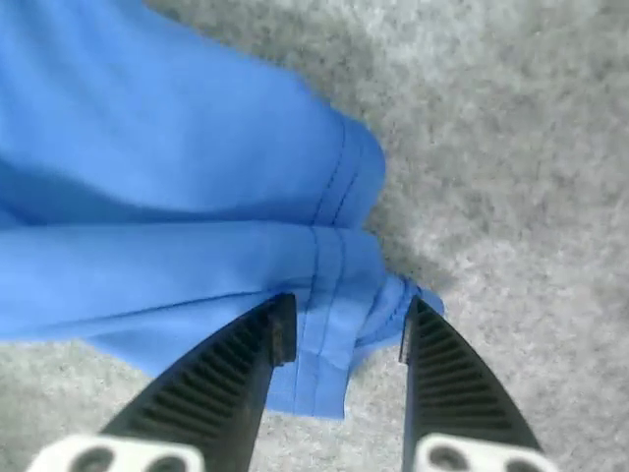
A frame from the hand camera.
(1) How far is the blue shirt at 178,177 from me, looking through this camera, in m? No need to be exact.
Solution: Estimated at 0.13 meters.
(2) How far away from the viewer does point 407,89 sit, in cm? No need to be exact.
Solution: It's 12 centimeters away.
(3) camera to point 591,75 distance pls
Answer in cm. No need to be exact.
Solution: 12 centimeters or so.
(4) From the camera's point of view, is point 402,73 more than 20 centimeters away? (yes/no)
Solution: no
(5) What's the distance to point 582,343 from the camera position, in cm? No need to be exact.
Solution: That's 17 centimeters.
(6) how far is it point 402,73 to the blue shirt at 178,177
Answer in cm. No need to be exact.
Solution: It's about 7 centimeters.
